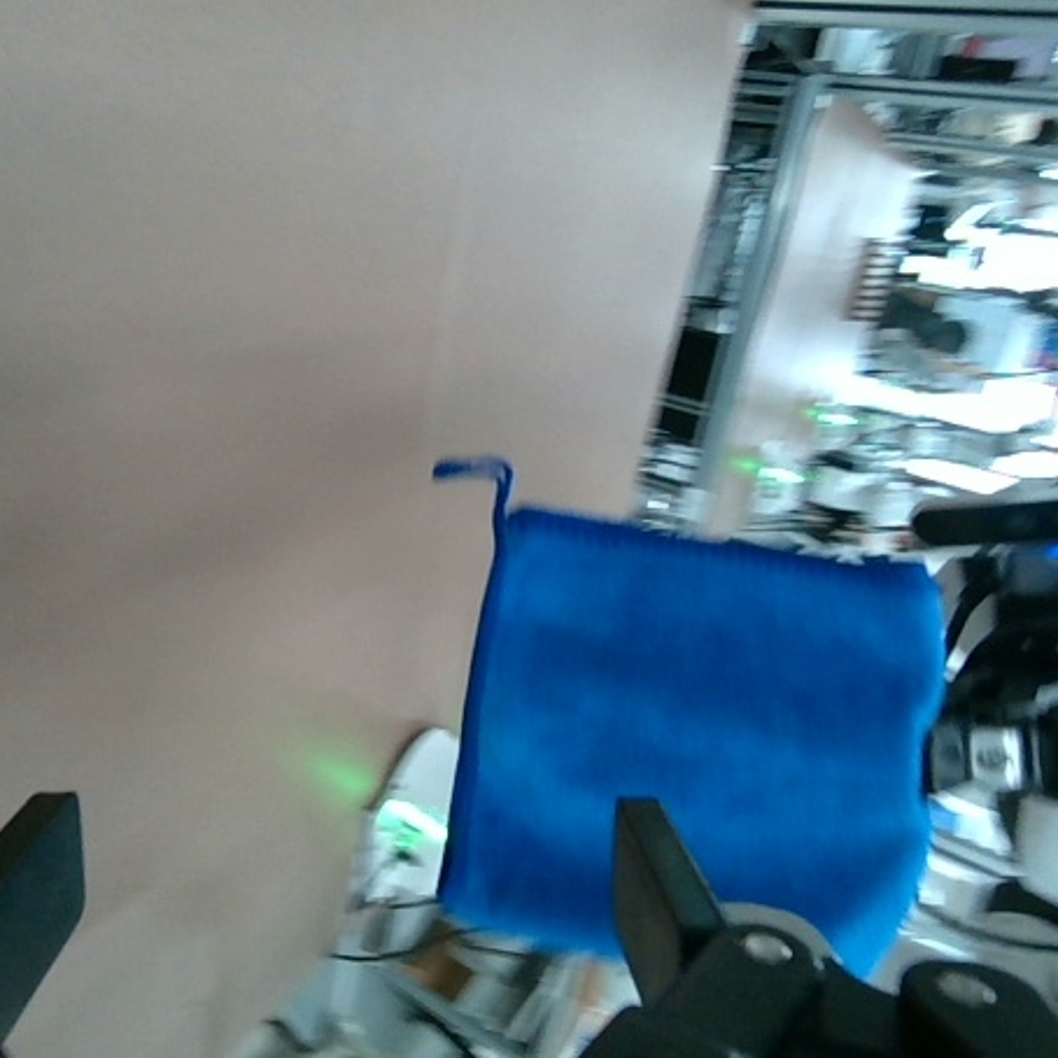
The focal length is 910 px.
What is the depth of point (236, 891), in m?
0.833
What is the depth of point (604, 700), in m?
0.252
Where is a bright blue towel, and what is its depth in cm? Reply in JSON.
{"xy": [751, 686], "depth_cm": 24.7}
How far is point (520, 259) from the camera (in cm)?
94.1
